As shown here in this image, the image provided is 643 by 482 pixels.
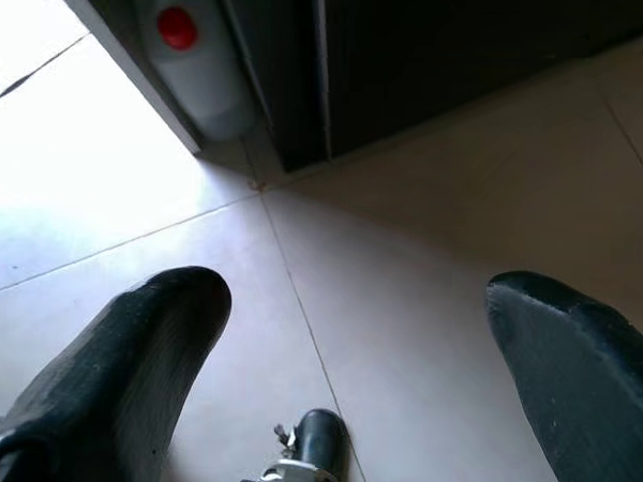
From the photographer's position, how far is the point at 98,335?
6.5 centimetres

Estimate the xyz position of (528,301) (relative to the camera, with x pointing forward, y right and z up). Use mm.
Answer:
(84, 40, -12)

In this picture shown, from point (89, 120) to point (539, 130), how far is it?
0.84 meters

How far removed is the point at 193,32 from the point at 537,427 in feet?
1.75

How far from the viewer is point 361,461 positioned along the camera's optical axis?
60.7 cm

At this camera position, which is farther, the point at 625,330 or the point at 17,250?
the point at 17,250

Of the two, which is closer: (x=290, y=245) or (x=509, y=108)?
(x=290, y=245)

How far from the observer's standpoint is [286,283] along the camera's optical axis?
66.8 cm

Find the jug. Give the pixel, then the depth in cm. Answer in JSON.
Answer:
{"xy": [192, 64], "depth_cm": 52.6}

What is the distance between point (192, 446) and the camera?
625mm

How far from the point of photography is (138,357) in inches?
2.48

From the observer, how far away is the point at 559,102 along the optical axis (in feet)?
2.79

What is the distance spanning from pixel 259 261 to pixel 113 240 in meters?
0.25

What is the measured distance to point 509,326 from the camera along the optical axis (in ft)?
0.30

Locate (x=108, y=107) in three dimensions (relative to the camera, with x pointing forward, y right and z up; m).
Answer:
(0.754, -0.375, 0.235)

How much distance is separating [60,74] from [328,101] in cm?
58.9

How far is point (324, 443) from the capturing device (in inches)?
22.86

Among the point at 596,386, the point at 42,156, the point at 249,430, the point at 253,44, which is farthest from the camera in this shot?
the point at 42,156
